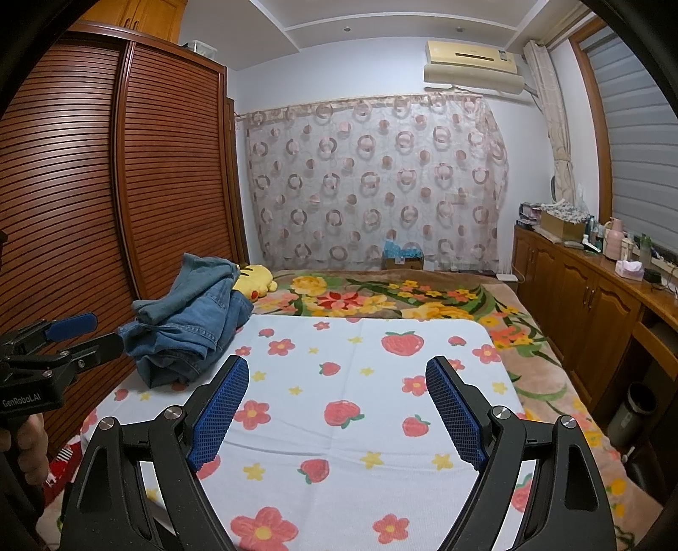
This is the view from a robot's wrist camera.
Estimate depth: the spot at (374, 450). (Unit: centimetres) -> 27.4 centimetres
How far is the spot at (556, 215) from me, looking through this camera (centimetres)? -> 126.7 centimetres
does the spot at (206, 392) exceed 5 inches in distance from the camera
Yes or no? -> no
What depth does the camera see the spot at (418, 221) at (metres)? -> 2.061 metres
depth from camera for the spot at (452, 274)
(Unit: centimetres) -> 155.6 centimetres
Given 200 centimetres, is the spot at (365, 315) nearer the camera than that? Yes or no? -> yes
